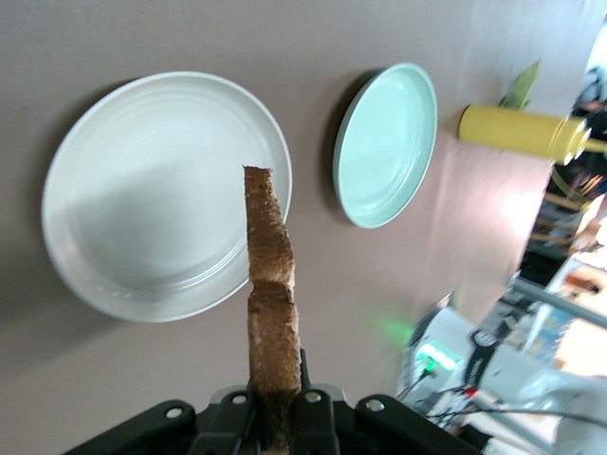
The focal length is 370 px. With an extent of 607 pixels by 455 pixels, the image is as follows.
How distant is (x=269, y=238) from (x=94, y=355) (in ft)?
0.808

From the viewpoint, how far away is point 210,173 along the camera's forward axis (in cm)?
30.5

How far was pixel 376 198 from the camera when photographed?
48.9cm

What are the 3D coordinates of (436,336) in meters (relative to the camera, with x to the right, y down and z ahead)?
(0.284, 0.228, 0.799)

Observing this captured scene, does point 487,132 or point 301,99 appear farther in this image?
point 487,132

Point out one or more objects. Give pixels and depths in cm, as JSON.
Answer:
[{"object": "slice", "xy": [269, 303], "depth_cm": 12.7}, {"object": "beige plate", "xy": [114, 283], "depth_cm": 27.4}]

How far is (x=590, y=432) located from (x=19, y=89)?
0.849m

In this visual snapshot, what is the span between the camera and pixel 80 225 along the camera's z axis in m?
0.244

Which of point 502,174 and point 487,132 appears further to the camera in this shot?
point 502,174

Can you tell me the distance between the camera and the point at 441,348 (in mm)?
786

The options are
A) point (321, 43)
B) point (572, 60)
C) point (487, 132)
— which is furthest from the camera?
point (572, 60)

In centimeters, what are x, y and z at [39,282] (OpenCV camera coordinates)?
(-18.5, 3.6, 25.2)

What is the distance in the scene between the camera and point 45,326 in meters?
0.265

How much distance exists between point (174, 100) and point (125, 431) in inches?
8.78

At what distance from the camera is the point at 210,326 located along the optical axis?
1.240 ft

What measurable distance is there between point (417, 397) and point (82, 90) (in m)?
0.901

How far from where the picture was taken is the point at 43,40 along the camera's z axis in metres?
0.210

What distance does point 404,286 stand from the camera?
2.227 feet
